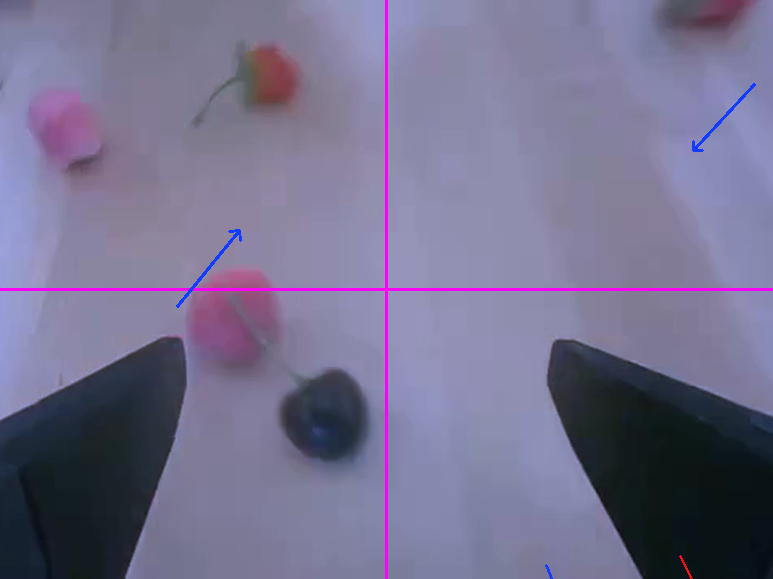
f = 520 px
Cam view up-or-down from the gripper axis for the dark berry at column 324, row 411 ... Down
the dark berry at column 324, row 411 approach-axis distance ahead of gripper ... 2.9 centimeters
